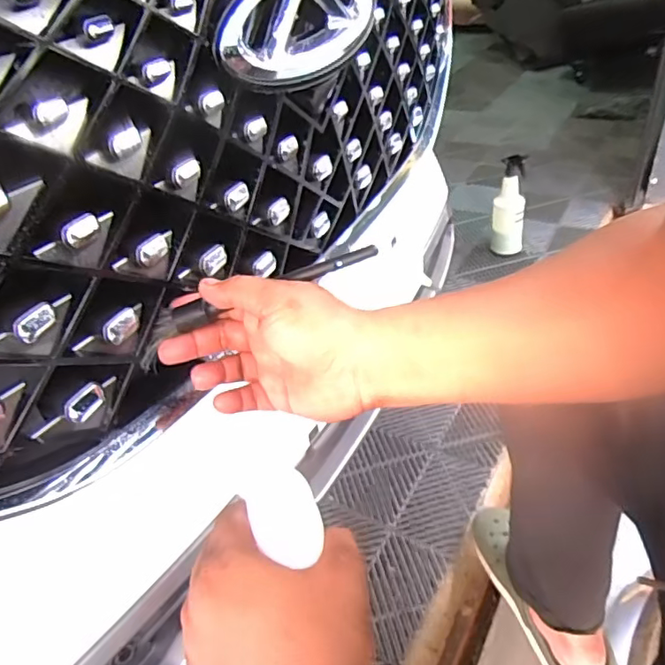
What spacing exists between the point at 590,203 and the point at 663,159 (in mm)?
251

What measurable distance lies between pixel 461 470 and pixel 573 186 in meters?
1.43

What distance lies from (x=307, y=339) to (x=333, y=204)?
0.27m

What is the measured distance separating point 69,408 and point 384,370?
217 millimetres

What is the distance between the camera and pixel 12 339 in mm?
322

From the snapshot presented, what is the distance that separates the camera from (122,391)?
415 millimetres

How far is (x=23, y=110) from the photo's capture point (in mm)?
291

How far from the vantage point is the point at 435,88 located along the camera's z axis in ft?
2.69

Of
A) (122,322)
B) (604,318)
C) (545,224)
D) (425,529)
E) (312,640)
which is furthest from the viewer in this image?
(545,224)

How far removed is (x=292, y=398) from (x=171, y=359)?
0.10 m

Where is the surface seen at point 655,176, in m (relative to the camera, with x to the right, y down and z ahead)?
(1.098, -0.530, 1.866)

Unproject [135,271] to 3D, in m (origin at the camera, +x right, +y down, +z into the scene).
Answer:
(-0.136, -0.042, 0.379)

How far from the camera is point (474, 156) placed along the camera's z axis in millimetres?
2330

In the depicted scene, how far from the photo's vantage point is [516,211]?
164.1 cm

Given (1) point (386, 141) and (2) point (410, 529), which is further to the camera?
(2) point (410, 529)

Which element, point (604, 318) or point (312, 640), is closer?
point (312, 640)

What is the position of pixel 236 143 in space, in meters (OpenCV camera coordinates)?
(-0.073, -0.143, 0.416)

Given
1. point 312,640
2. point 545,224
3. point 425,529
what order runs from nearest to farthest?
1. point 312,640
2. point 425,529
3. point 545,224

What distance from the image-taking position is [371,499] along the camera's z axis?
1041mm

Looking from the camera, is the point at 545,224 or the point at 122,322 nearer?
the point at 122,322

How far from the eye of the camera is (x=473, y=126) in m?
2.65

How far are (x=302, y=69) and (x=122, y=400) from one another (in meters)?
0.32

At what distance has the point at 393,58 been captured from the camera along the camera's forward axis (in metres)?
0.61
